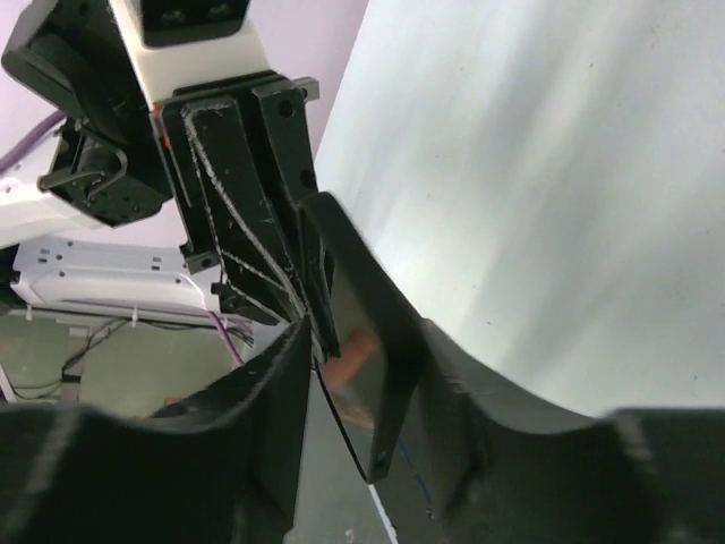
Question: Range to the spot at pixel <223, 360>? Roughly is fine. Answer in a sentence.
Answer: From where the picture was taken, the spot at pixel <223, 360> is about 94 centimeters away.

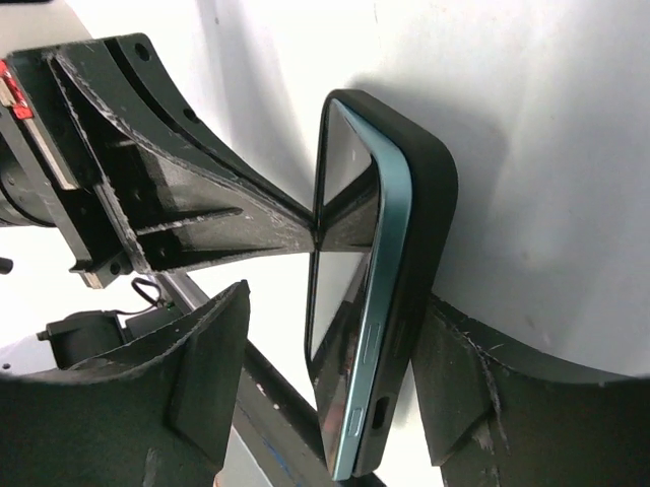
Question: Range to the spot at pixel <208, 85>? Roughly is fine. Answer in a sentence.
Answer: From where the picture was taken, the spot at pixel <208, 85> is about 26 centimeters away.

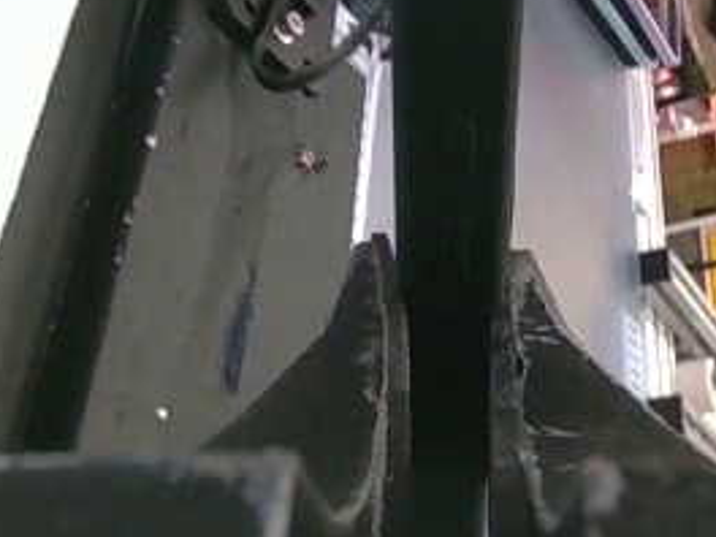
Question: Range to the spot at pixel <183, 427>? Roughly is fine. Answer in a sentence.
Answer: From where the picture was taken, the spot at pixel <183, 427> is about 35 centimeters away.

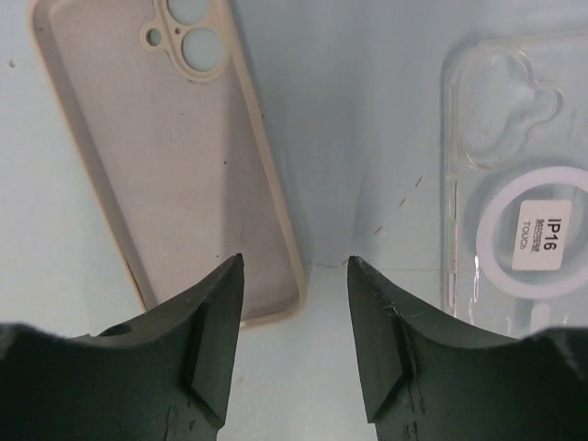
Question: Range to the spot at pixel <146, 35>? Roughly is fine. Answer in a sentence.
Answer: From where the picture was taken, the spot at pixel <146, 35> is about 14 centimeters away.

